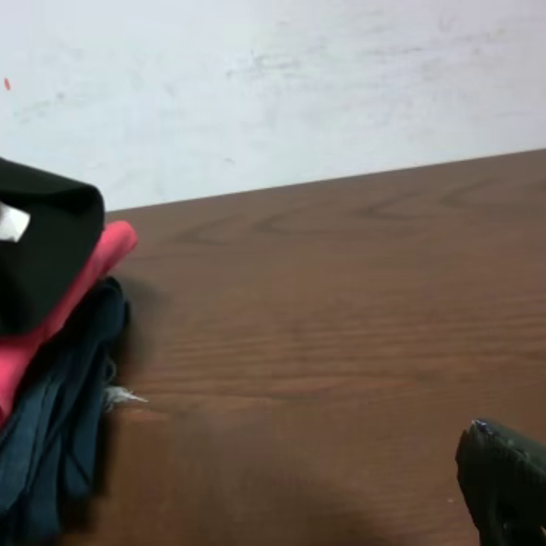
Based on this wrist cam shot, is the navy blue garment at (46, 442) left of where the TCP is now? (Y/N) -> Y
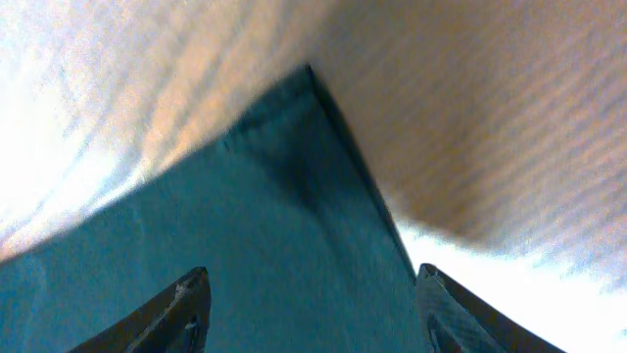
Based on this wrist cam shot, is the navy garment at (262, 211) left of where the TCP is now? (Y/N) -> Y
